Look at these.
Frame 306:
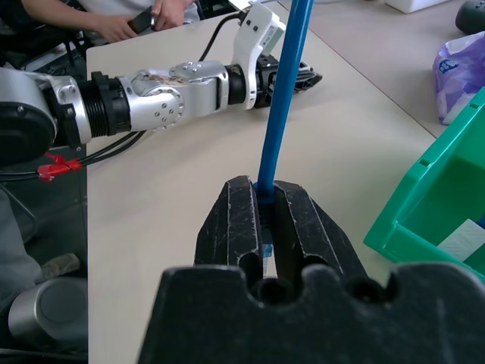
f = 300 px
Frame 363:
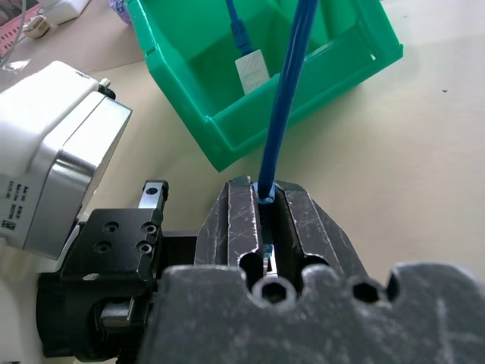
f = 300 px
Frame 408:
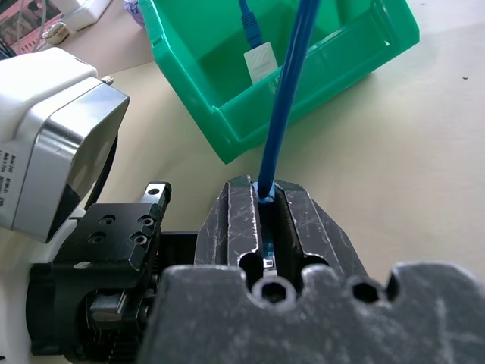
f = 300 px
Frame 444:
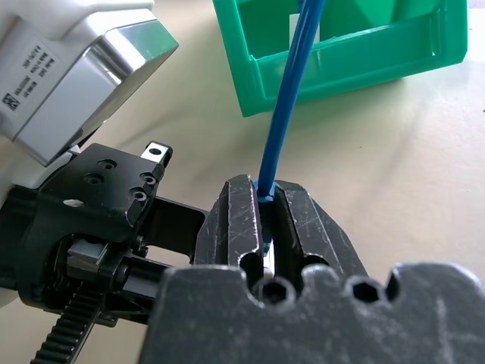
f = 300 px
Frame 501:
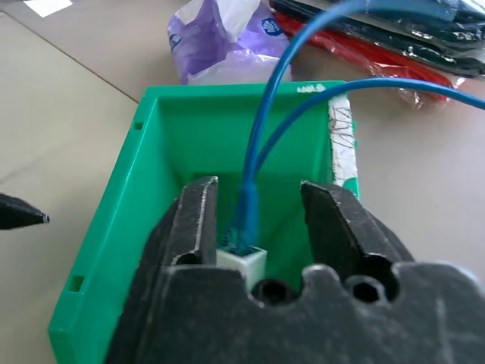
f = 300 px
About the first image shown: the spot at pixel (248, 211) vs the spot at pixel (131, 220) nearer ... The spot at pixel (248, 211)
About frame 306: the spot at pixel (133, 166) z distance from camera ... 402 millimeters
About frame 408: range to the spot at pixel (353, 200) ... 153 millimeters
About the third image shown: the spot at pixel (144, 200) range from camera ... 136 millimeters
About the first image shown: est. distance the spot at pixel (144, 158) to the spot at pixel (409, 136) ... 346 millimeters
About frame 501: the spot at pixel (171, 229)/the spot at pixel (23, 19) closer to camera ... The spot at pixel (171, 229)
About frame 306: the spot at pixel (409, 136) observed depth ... 374 millimeters
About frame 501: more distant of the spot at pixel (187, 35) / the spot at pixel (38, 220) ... The spot at pixel (187, 35)
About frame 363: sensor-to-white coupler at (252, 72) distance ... 213 millimeters
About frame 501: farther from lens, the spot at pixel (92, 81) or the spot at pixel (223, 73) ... The spot at pixel (92, 81)
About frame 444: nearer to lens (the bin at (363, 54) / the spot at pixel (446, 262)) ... The spot at pixel (446, 262)
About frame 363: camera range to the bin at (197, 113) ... 162 millimeters
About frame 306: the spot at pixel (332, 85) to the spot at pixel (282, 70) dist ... 423 millimeters
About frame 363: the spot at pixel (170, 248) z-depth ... 134 millimeters
